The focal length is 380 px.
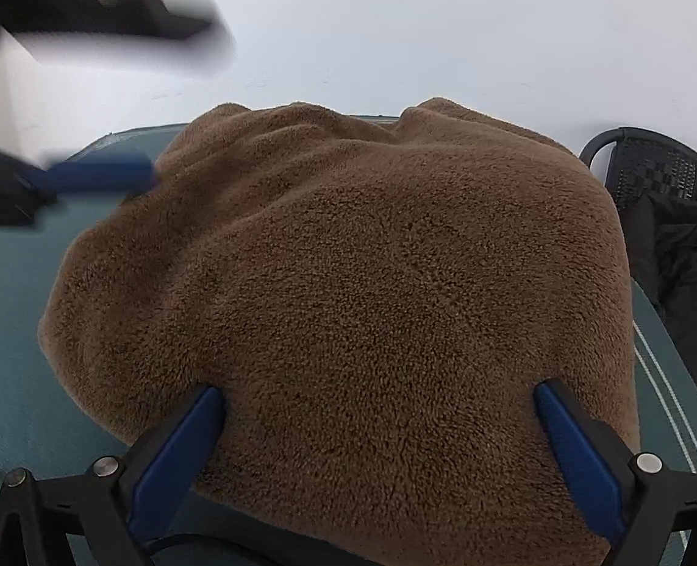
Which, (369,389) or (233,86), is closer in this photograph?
(369,389)

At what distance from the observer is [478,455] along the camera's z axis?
0.298 ft

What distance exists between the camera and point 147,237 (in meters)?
0.122

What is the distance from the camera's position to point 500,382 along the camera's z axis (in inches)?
3.89

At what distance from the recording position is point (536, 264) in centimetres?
10.7

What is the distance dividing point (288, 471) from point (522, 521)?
6.8 cm

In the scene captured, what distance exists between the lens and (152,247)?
122 mm

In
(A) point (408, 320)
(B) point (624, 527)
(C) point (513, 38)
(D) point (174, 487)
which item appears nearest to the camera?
(B) point (624, 527)

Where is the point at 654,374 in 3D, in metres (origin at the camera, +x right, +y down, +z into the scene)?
(0.184, 0.059, 0.167)

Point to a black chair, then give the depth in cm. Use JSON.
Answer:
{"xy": [659, 165], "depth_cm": 53.4}

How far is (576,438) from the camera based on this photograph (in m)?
0.074

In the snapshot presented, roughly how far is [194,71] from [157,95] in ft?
0.328

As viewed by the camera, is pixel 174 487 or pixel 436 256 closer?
pixel 174 487

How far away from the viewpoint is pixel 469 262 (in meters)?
0.111

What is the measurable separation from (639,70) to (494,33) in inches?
11.74

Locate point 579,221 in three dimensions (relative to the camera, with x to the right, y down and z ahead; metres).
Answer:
(0.076, -0.020, 0.107)

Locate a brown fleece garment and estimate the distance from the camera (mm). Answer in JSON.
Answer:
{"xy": [358, 287], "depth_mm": 110}

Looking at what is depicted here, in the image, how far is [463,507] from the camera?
0.086 metres
